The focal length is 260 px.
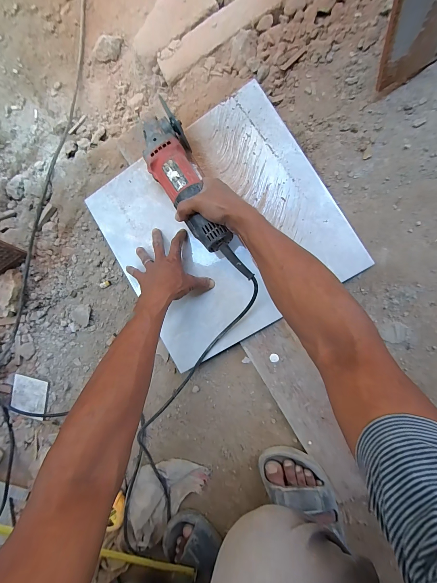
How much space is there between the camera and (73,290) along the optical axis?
1.868 ft

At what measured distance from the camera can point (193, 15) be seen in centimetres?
56.4

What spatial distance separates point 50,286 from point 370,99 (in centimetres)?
71.9

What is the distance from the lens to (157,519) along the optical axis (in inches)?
21.31

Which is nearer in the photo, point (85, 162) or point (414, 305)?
point (414, 305)

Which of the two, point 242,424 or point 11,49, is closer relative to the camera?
point 242,424

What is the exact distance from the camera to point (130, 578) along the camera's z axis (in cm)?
55.1

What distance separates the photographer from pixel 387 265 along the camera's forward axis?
0.455 m

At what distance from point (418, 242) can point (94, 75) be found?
0.865m

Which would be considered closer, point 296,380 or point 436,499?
point 436,499

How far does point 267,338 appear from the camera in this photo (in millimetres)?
491

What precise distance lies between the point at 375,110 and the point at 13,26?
100.4 cm

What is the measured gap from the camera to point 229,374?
51.9 centimetres

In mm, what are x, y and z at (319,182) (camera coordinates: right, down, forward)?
(178, -191, 461)

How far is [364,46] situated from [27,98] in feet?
2.759

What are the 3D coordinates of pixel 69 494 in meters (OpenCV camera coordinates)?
(-0.120, 0.165, 0.213)

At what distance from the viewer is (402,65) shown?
0.410 meters

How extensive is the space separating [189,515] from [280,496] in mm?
211

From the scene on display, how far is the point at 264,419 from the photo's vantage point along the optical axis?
507 millimetres

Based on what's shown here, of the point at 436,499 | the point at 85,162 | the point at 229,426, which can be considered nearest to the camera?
the point at 436,499

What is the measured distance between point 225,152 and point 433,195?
36.7 centimetres

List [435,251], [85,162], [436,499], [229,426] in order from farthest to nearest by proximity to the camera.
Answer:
1. [85,162]
2. [229,426]
3. [435,251]
4. [436,499]

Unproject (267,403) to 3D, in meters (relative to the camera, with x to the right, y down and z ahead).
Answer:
(0.094, 0.215, 0.506)
